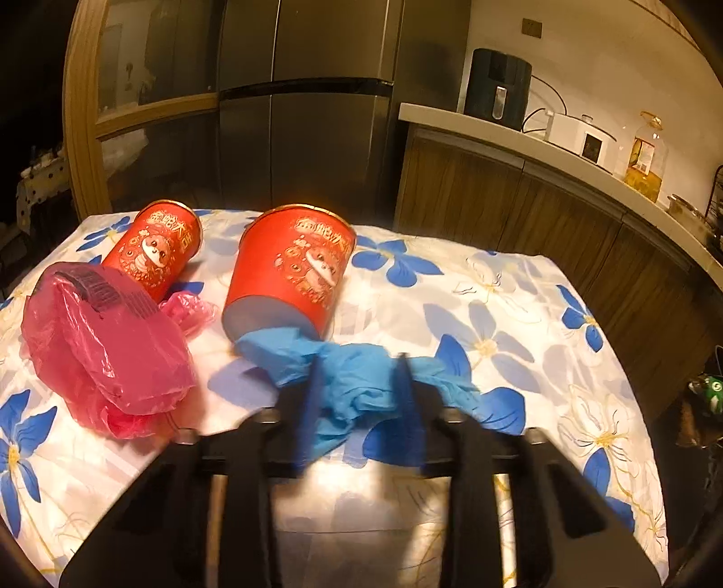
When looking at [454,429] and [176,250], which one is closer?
[454,429]

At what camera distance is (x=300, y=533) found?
0.261 feet

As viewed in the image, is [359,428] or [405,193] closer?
[359,428]

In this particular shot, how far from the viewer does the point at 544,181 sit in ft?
1.683

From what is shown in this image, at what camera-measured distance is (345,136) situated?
603 millimetres

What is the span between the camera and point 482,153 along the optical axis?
1.863ft

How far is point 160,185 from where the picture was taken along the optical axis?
83.7 cm

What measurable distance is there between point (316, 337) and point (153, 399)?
0.258ft

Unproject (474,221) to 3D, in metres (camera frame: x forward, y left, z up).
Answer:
(0.672, -0.299, 0.194)

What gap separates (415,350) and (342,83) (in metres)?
0.652

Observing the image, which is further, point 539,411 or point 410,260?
point 410,260

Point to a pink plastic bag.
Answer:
(109, 348)

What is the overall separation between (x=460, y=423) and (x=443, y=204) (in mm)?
710

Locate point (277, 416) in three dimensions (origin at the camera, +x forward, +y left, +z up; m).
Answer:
(0.077, 0.025, -0.037)

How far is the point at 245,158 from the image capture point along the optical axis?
0.826 meters

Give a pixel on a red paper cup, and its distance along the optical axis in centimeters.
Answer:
[294,272], 13.0 centimeters

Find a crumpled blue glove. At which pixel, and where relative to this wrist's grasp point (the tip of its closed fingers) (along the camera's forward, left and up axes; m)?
(357,389), offset (-0.024, 0.001, -0.002)

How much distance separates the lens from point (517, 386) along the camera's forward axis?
15.4 cm

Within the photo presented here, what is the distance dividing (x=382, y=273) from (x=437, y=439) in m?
0.168

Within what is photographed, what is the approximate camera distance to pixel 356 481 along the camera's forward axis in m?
0.101

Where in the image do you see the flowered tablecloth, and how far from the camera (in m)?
(520,317), 0.229 m
